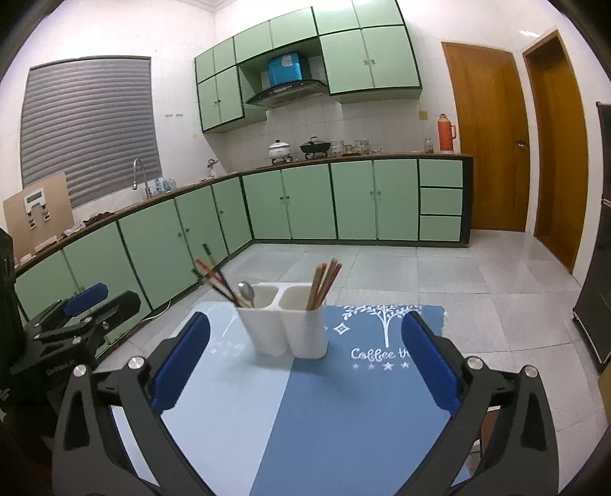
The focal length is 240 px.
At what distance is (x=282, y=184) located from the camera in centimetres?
210.0

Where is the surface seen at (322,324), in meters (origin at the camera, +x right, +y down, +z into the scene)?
(0.026, 0.119, 0.359)

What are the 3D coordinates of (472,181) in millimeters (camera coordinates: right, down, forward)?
(1296, -533, 1432)

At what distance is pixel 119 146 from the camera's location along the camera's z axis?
140.1cm

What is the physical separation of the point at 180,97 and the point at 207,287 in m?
2.069

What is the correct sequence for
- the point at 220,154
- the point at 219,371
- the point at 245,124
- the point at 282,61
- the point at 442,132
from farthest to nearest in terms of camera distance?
1. the point at 220,154
2. the point at 245,124
3. the point at 282,61
4. the point at 442,132
5. the point at 219,371

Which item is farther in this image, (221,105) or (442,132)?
(221,105)

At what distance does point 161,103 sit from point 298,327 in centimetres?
256.0

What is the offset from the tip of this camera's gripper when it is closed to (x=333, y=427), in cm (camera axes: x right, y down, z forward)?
(3.6, 21.2, 12.8)

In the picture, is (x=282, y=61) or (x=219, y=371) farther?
(x=282, y=61)

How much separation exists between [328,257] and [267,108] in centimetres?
179.0

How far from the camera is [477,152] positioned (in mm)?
1703

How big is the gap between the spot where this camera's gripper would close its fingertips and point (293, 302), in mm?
260

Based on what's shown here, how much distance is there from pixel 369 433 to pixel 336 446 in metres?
0.049

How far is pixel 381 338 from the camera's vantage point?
404mm

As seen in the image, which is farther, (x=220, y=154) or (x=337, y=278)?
(x=220, y=154)

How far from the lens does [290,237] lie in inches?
91.13

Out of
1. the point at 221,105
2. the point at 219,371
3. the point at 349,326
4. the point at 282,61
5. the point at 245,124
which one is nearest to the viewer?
the point at 219,371

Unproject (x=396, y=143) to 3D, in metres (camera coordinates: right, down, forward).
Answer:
(0.879, -1.045, 2.011)

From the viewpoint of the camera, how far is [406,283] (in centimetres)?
140.7

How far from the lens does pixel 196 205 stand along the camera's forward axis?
171.3 cm

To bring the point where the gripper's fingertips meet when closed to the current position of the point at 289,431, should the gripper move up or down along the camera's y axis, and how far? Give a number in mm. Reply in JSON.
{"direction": "down", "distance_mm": 221}

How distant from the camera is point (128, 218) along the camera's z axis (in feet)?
3.876

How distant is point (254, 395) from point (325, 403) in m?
0.116

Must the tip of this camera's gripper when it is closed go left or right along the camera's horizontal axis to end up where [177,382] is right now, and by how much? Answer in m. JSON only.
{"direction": "left", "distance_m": 0.055}

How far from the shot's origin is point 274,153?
2.189 metres

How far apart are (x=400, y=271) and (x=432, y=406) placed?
1397 millimetres
